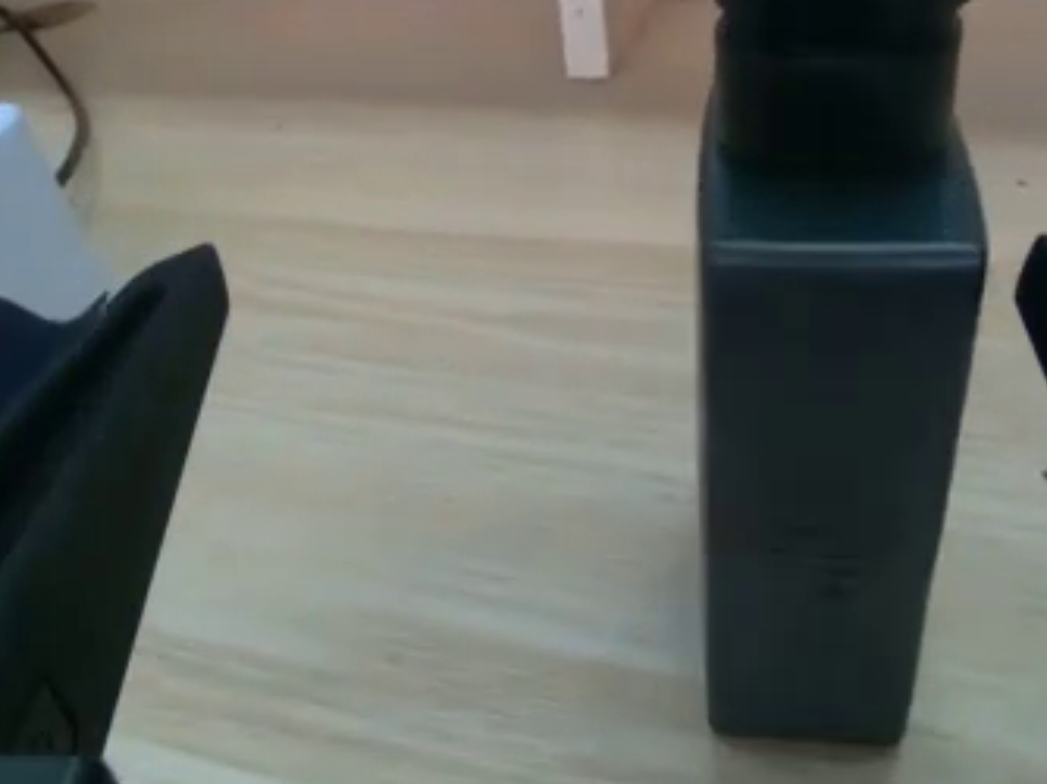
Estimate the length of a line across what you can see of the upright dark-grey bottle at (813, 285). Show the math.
Real size ≈ 3.1 cm
Opposite edges: (700, 285), (982, 285)
Size in the image = 982 - 700 = 282 px
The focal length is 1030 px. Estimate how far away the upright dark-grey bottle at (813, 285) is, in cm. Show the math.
Depth = focal length * real size / size in the image = 1030 * 3.1 / 282 = 11.3 cm
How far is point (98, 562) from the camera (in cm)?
8.8
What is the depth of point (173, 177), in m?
0.393
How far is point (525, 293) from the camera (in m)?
0.300
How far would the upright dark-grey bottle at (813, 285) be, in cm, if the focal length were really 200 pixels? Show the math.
Depth = focal length * real size / size in the image = 200 * 3.1 / 282 = 2.2 cm
